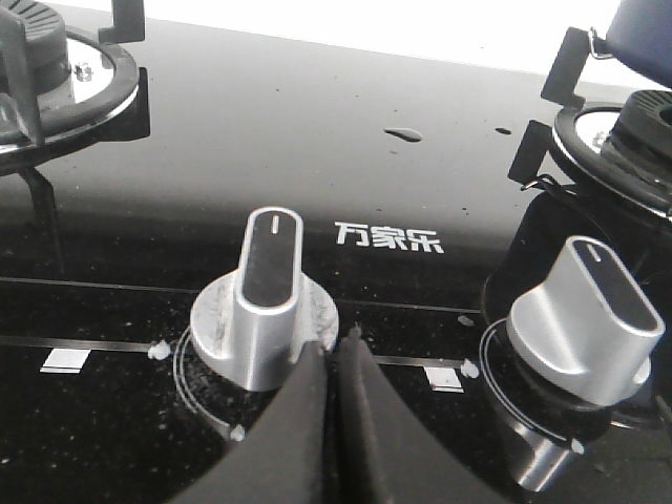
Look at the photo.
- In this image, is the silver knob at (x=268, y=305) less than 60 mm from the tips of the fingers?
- yes
